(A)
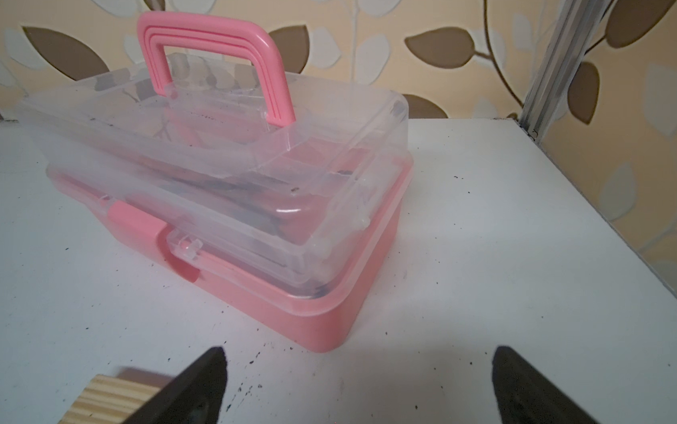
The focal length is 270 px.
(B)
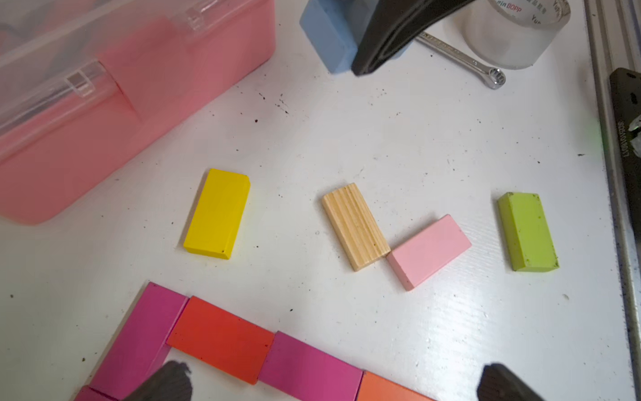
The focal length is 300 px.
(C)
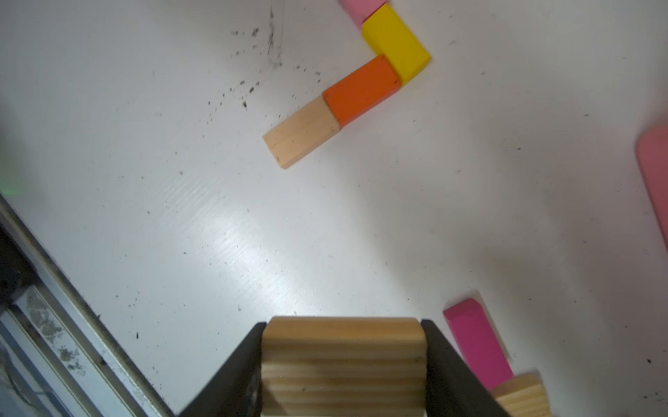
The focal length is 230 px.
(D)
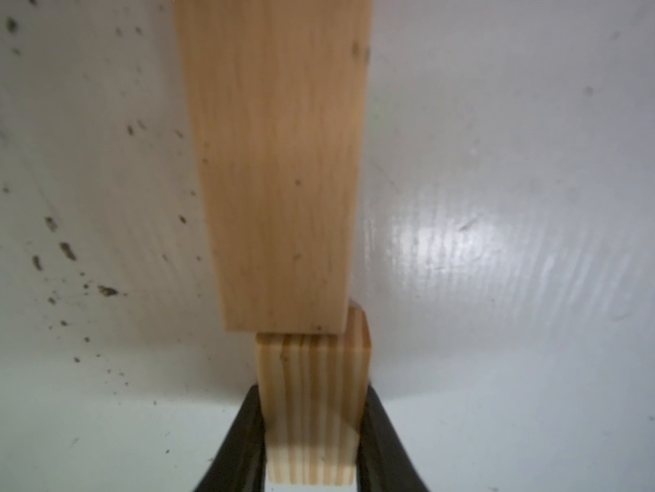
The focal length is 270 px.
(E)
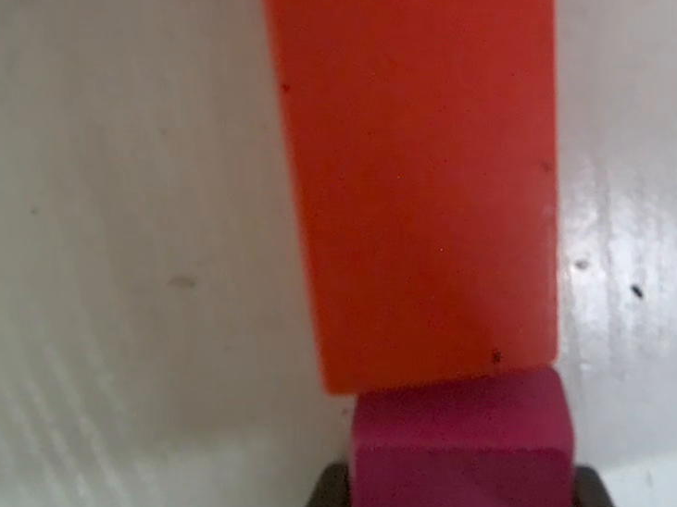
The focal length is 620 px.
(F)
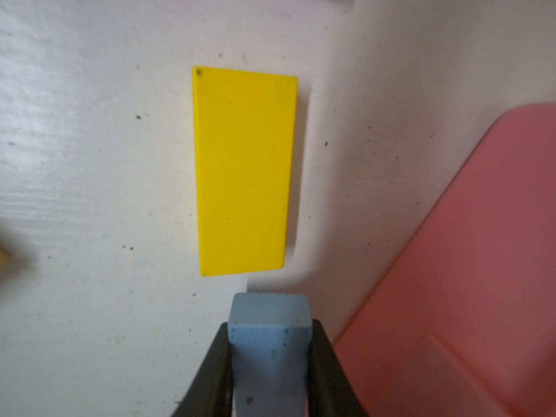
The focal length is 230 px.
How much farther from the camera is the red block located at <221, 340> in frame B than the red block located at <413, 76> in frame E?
129 mm
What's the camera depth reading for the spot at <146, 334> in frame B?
189 mm
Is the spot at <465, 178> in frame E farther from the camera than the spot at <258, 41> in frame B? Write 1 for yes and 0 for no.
0
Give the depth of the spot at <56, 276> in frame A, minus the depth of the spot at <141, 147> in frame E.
173 mm
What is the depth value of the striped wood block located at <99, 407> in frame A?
168 mm
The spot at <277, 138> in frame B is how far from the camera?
267 mm
